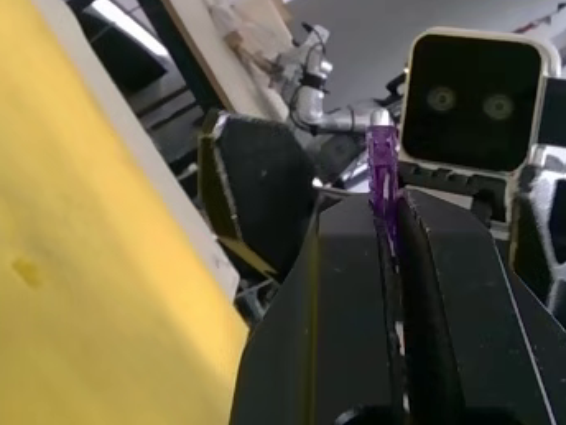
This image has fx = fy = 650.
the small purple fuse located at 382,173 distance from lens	0.096 m.
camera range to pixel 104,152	0.521 m.
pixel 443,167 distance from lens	0.203 m.
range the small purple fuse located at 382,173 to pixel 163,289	0.394 m.
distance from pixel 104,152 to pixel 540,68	0.396 m.
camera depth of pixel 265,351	0.067 m.
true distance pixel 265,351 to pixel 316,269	0.011 m.
